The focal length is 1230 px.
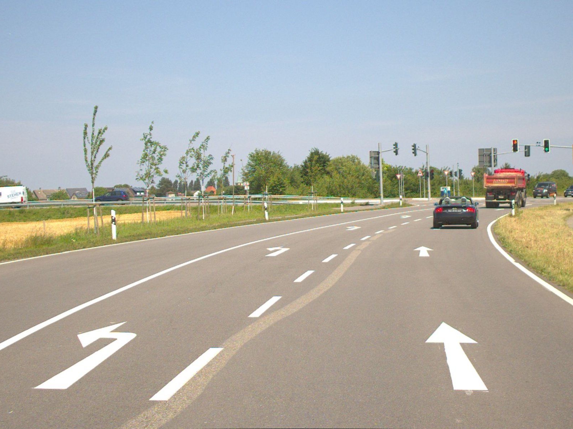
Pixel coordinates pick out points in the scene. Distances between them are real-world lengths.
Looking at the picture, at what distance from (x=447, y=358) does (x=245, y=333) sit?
270 centimetres

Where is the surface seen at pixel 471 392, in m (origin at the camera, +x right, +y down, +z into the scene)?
(1.38, 1.32, 9.17)

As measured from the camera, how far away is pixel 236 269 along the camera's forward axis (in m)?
23.1

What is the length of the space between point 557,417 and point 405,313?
6657mm

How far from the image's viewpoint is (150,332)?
1298 centimetres

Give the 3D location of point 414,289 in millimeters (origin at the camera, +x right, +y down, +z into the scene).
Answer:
(1925, 1131, 18515)

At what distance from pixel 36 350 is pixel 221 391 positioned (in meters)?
3.14

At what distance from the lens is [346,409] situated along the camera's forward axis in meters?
8.37

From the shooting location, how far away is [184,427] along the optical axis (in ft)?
25.3

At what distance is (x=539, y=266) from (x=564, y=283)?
157 inches

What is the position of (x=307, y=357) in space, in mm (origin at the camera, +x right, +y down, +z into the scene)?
(189, 1261, 10884)

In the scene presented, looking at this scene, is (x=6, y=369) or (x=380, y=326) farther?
(x=380, y=326)

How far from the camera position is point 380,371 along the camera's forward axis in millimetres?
10100

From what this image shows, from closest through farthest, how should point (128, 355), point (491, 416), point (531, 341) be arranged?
point (491, 416) → point (128, 355) → point (531, 341)

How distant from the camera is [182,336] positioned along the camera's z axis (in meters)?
12.6

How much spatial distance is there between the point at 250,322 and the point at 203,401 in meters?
5.13

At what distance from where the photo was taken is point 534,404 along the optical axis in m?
8.69

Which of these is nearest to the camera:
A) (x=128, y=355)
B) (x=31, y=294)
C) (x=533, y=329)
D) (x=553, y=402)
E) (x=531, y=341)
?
(x=553, y=402)

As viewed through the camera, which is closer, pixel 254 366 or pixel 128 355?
pixel 254 366

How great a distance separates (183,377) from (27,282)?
1057 cm

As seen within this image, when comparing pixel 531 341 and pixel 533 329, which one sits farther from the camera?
pixel 533 329

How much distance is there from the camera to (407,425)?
7836 millimetres

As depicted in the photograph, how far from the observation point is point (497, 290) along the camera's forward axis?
60.4 ft
